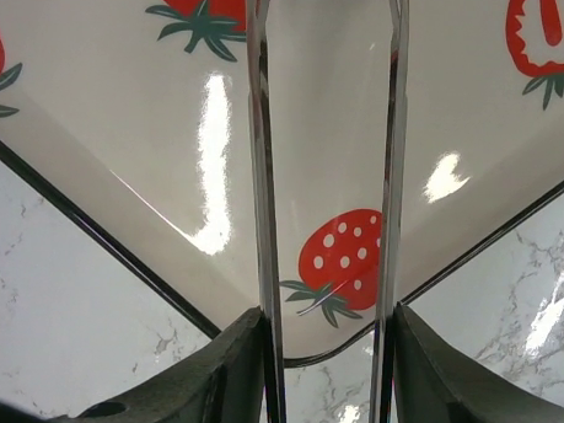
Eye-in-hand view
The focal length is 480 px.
(1) State the lateral offset of the tray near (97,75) with respect to the gripper tips. (in mm) Roughly is fine.
Solution: Should be 93 mm to the left.
(2) Along the gripper's pointing direction, how far is the fingertip plane from the tray? (in mm) Roughly is fine.
Solution: About 99 mm along the axis.
